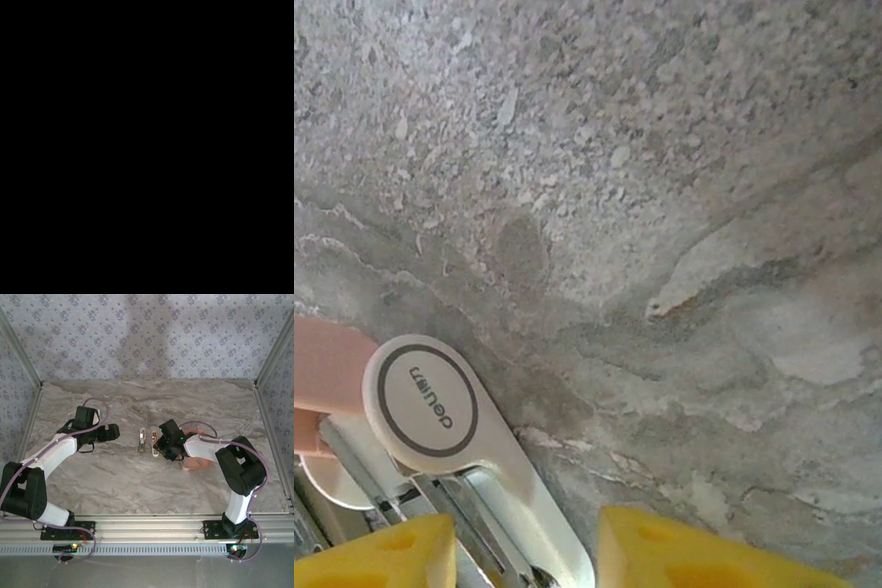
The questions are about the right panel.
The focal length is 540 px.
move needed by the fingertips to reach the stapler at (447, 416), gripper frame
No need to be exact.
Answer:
1 centimetre left / 2 centimetres up / 1 centimetre forward
